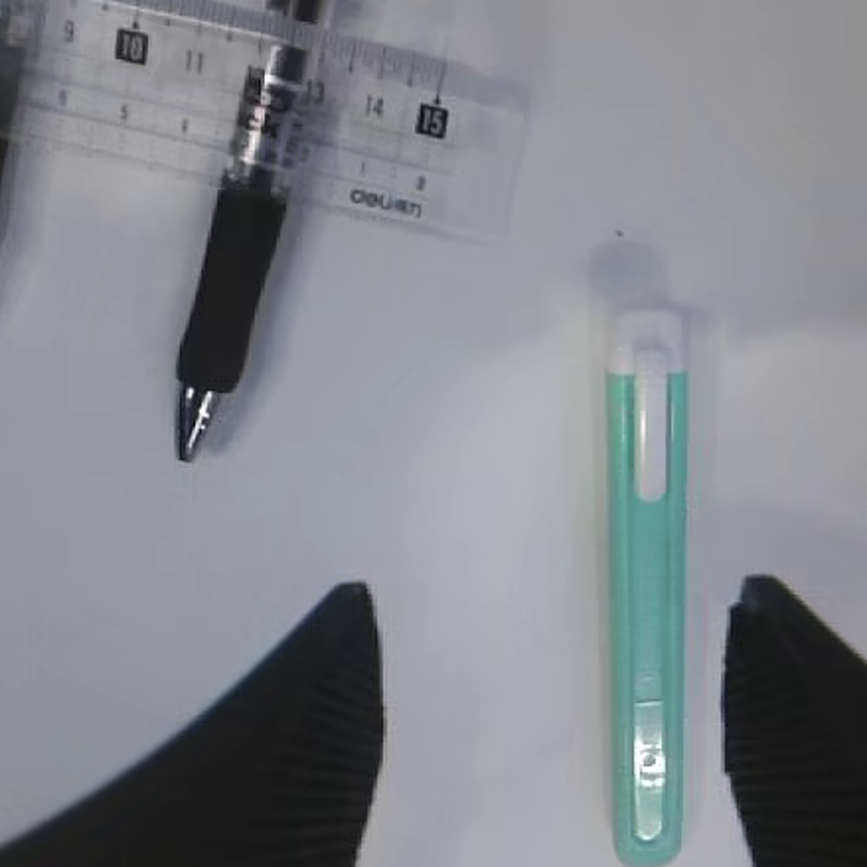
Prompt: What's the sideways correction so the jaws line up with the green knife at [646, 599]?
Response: Just about 0.021 m to the right.

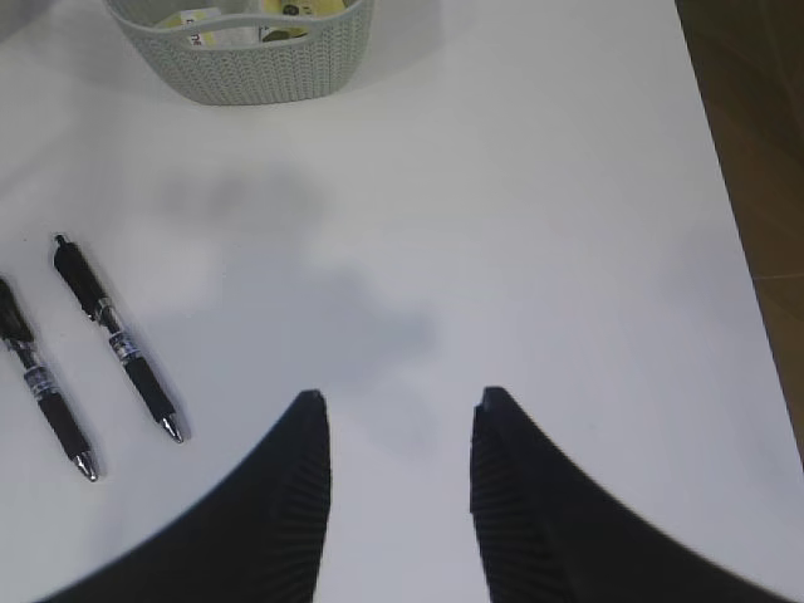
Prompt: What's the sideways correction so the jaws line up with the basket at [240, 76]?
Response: Just about 0.088 m to the left.

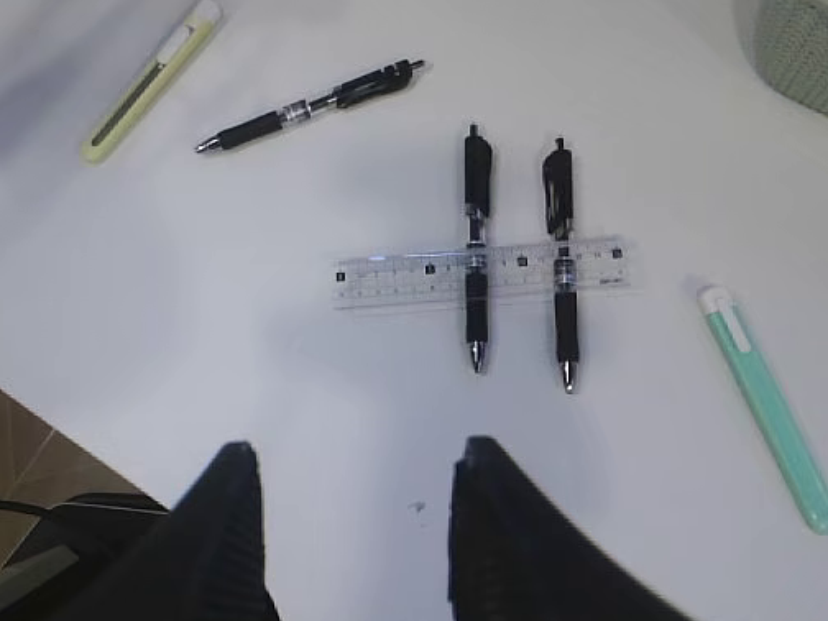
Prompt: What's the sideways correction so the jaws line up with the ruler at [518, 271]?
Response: Just about 0.098 m to the right.

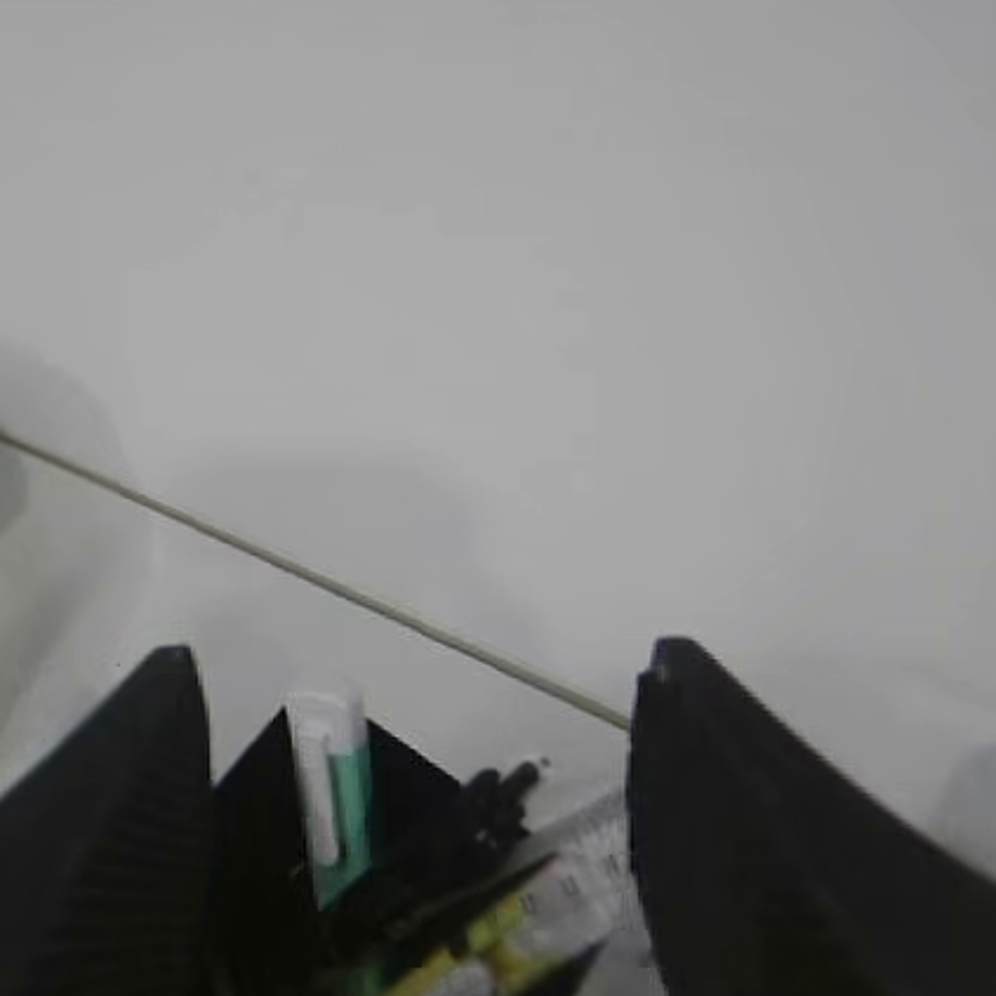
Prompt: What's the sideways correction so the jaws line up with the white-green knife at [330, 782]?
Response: Just about 0.015 m to the left.

